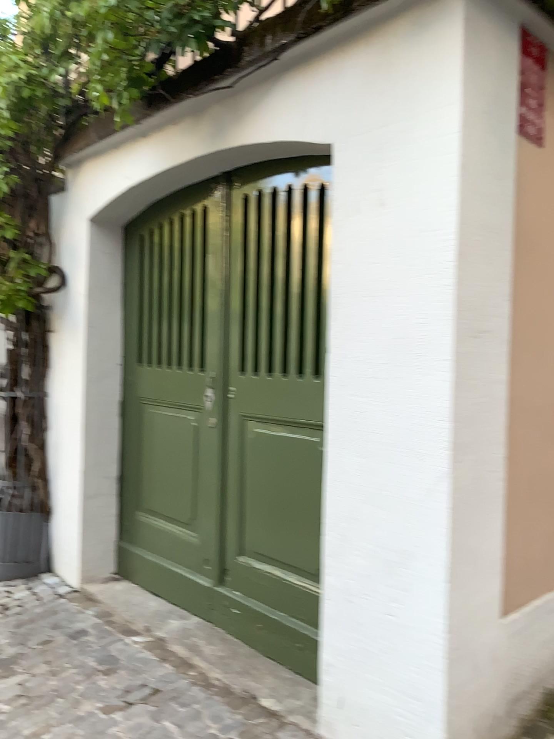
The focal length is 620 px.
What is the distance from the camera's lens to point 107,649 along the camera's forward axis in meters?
2.49

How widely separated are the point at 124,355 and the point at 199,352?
65 cm

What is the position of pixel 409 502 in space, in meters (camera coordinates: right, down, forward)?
(0.36, 0.38, 1.65)

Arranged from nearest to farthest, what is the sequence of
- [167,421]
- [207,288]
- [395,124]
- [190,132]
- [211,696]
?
[395,124], [211,696], [190,132], [207,288], [167,421]

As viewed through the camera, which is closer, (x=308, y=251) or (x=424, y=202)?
(x=424, y=202)

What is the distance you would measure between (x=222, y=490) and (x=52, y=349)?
1426mm

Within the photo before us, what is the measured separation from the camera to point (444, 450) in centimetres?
157

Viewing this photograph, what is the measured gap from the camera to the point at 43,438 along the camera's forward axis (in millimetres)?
3424

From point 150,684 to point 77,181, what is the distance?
2.43 m

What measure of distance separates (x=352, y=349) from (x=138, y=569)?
1.91 metres

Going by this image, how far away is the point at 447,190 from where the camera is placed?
157cm

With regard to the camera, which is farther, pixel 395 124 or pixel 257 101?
pixel 257 101

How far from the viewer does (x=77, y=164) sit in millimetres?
3242

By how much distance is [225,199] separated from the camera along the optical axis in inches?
104

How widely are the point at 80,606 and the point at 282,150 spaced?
7.37ft

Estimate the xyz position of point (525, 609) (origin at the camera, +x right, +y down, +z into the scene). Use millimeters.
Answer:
(714, 709, 1766)

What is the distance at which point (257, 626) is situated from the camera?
2.43 m

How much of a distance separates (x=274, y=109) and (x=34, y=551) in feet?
8.47

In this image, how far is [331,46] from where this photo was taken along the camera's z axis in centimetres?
188

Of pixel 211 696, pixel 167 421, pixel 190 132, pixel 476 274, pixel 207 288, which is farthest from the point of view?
pixel 167 421

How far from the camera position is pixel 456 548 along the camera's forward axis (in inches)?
61.1

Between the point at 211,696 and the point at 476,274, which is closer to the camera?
the point at 476,274

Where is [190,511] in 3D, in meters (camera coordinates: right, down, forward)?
(-0.39, 0.68, 2.82)
